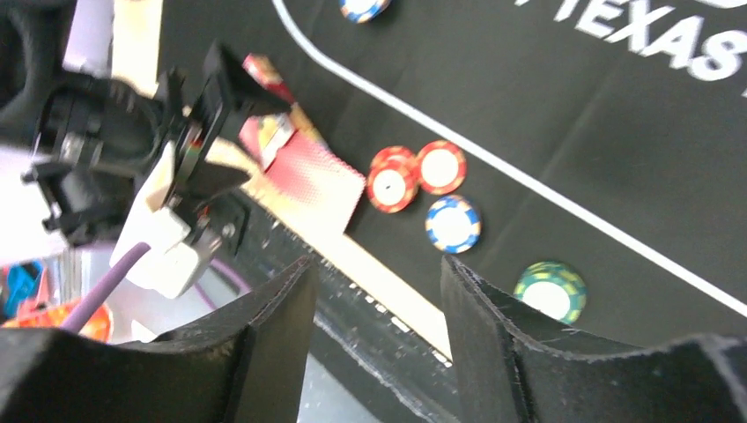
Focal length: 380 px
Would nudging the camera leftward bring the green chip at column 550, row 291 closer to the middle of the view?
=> no
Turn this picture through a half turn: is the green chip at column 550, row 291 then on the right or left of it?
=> left
